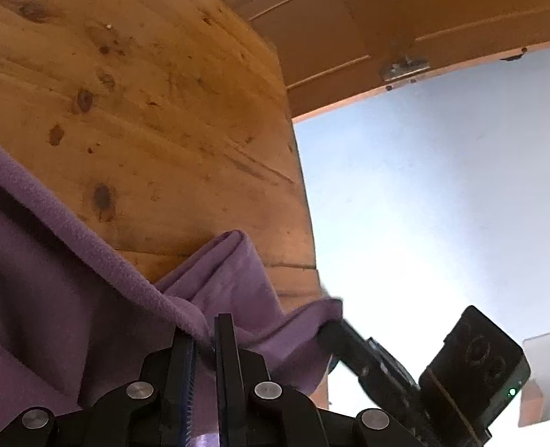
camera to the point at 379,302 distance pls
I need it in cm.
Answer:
140.1 cm from the camera.
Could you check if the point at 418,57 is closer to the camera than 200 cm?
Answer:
yep
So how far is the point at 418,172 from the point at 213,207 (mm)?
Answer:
Roughly 1261 mm in a straight line.
